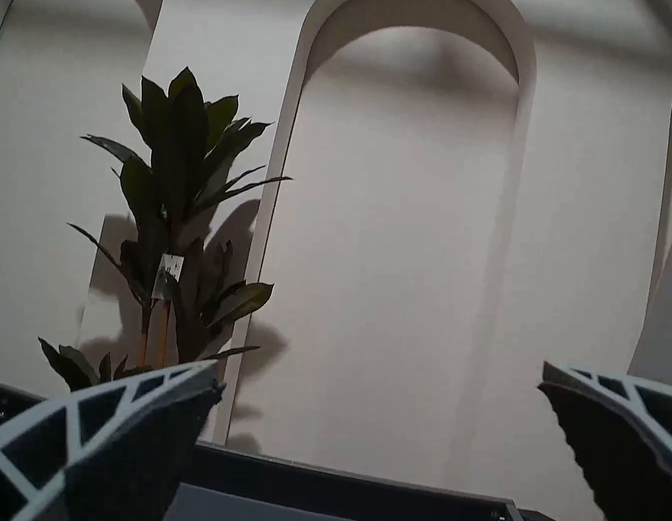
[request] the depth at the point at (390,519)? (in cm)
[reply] 55.7
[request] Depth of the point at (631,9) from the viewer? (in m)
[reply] 1.471
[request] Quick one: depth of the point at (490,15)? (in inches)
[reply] 65.8
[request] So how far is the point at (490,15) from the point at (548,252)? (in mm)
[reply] 918
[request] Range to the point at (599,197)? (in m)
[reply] 1.469
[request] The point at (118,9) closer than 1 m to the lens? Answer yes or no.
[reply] No.
